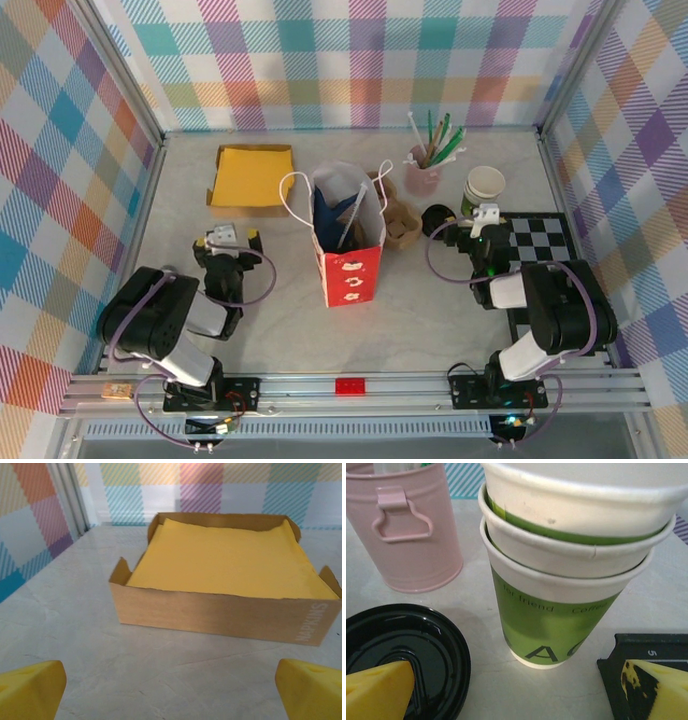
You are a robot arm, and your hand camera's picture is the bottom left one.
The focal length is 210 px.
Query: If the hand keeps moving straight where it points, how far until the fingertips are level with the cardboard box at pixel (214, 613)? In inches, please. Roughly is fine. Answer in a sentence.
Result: The forward distance from the fingertips along the gripper's pointing direction to the cardboard box at pixel (214, 613) is 4 in.
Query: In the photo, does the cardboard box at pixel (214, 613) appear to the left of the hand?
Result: No
